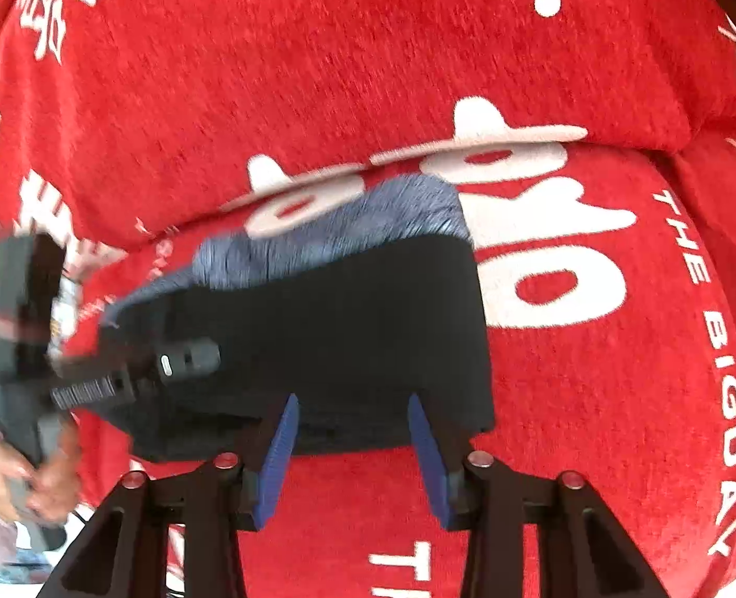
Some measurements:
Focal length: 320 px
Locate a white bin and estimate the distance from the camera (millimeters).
I can't tell, because I don't see any white bin.

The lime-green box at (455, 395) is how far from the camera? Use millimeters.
This photo doesn't show any lime-green box.

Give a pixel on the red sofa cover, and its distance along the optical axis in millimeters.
(595, 378), 158 mm

